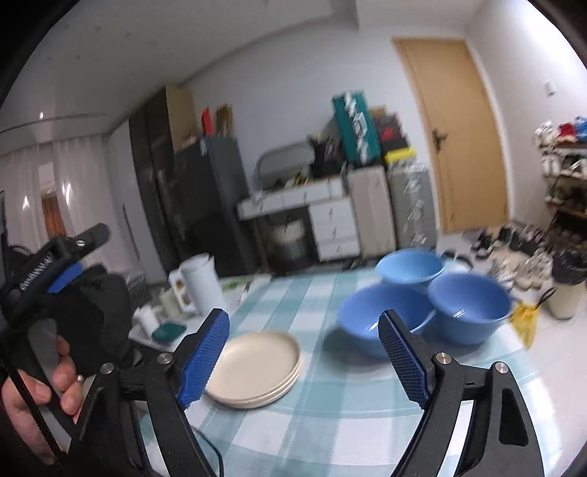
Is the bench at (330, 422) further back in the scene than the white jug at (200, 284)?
No.
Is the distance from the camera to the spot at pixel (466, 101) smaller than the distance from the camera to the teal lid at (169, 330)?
No.
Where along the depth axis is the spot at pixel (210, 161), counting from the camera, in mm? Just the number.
1851
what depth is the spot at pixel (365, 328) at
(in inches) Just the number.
15.7
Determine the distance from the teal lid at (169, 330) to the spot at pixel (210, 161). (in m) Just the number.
1.670
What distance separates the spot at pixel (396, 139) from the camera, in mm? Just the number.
1542
